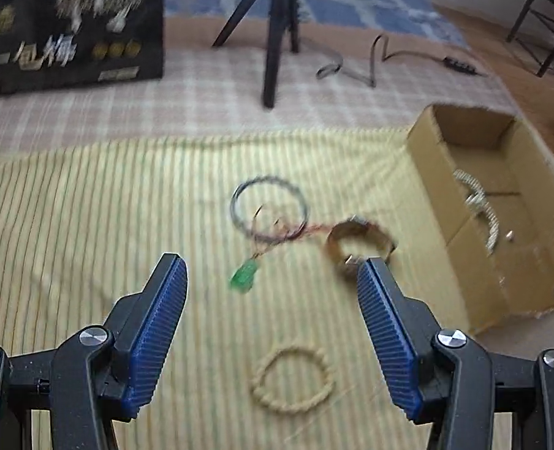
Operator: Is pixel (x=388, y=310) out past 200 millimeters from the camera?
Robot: nope
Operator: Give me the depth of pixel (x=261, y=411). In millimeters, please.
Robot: 255 millimeters
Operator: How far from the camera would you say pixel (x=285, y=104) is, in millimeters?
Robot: 434 millimeters
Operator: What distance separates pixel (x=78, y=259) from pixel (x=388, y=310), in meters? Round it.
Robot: 0.27 meters
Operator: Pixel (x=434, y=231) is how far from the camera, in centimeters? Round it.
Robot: 37 centimeters
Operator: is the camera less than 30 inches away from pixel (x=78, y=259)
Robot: yep
